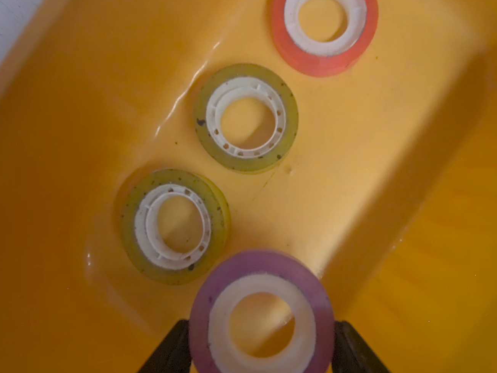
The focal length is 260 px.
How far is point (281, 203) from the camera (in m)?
0.133
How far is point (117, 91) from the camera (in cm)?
10.6
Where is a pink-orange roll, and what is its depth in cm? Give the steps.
Position in the image: (324, 19)
Opposite edges: (271, 21), (377, 21)
Size in pixels = 377 - 271 = 106 px
Real size ~ 5.2 cm
Depth = focal length * real size / size in pixels = 260 * 5.2 / 106 = 12.8 cm
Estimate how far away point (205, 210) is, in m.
0.123
